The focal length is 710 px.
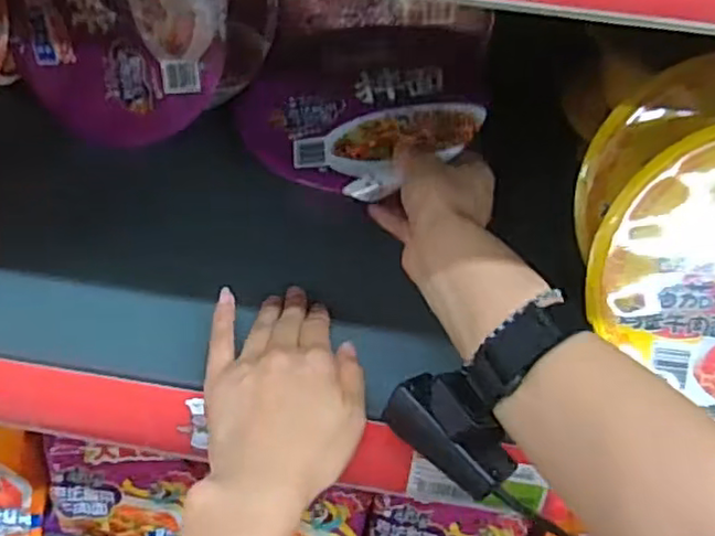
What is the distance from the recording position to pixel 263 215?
64.6 cm

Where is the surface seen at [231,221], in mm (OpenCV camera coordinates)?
(-114, -42, 647)

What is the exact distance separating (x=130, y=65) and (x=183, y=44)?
1.99 inches

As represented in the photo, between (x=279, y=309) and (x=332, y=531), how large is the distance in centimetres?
23.7

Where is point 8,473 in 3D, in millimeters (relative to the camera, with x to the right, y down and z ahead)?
(-310, 183, 625)

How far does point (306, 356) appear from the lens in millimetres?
390

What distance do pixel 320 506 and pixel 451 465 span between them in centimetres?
27.8

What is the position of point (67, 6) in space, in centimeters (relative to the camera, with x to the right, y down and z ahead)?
(-22.7, -20.5, 56.5)

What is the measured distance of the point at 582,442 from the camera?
305mm

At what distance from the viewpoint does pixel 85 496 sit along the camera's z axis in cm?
60.7

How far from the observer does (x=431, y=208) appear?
405 mm

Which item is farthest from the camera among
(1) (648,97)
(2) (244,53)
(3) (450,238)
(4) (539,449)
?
(2) (244,53)

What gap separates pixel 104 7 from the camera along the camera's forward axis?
55.5cm

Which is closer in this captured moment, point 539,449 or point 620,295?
point 539,449

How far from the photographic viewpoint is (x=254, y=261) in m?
0.651

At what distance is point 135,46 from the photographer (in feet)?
1.861

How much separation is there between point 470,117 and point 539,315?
0.714 ft

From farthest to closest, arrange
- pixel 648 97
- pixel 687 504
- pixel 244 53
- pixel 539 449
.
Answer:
pixel 244 53 > pixel 648 97 > pixel 539 449 > pixel 687 504

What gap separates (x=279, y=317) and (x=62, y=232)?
0.898ft

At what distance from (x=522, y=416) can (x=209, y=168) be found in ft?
1.319

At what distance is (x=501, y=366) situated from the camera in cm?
33.6

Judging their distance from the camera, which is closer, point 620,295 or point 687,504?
point 687,504

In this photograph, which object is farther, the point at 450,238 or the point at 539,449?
the point at 450,238
